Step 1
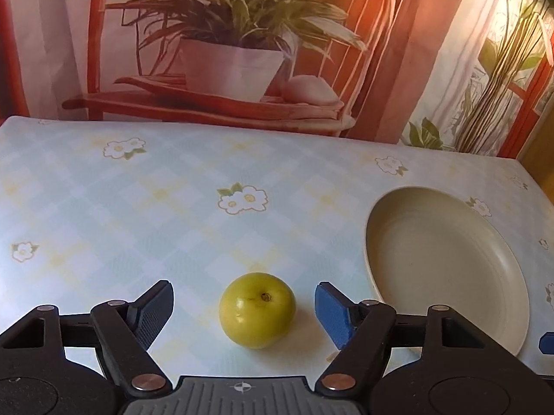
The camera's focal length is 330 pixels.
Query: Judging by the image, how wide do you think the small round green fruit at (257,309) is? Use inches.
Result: 1.8 inches.
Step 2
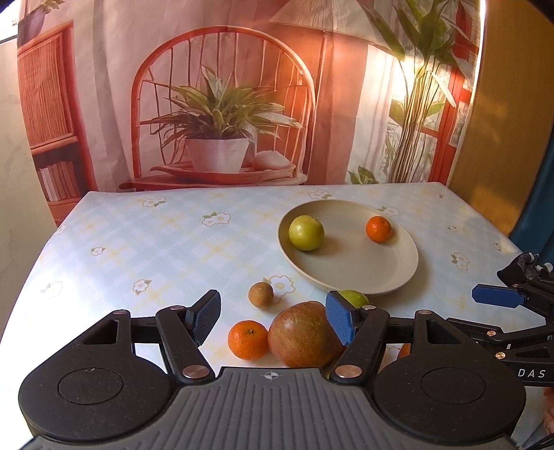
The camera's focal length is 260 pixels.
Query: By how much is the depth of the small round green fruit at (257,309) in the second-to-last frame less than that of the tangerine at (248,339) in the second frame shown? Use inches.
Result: 1.3 inches.
